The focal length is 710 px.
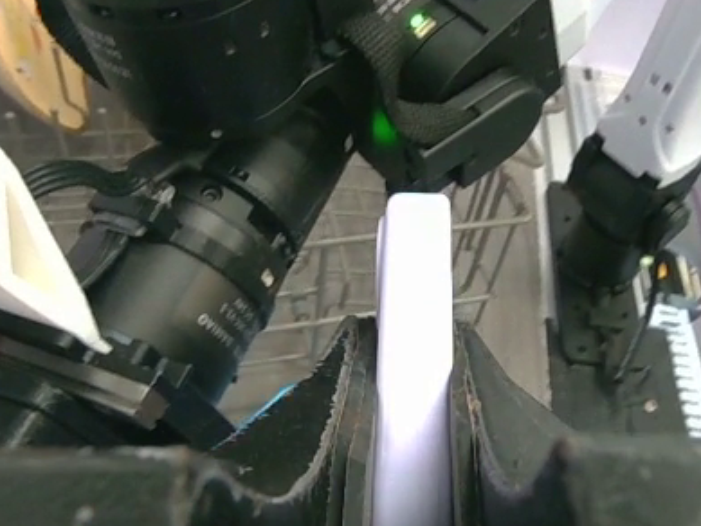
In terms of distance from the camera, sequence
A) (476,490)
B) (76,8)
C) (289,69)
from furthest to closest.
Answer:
(289,69), (76,8), (476,490)

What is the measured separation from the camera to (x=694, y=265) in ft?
2.006

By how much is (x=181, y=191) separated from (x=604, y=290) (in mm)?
449

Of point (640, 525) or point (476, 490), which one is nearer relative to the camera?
point (640, 525)

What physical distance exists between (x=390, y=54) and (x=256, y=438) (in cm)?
14.0

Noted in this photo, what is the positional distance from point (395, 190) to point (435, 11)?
0.060m

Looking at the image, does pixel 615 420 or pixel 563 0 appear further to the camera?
pixel 615 420

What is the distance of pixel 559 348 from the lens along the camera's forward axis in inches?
21.23

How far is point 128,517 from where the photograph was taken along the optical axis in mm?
34

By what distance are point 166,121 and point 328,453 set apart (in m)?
0.130

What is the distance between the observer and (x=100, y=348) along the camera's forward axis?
0.512 ft

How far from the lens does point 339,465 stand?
7.8 centimetres

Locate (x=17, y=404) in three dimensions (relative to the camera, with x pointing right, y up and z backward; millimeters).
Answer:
(-65, -28, -145)

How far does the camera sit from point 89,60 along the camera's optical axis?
0.616ft

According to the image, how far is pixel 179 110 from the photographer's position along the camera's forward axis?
0.182m

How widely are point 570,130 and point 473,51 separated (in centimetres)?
54.6

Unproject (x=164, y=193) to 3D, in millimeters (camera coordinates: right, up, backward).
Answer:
(-49, 19, -194)

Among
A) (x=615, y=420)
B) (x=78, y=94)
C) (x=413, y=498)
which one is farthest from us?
(x=78, y=94)

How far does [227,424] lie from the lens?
187mm

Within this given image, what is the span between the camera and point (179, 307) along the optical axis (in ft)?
0.606

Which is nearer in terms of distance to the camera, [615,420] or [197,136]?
[197,136]

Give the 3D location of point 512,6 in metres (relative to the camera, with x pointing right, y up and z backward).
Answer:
(0.050, 0.080, -0.214)
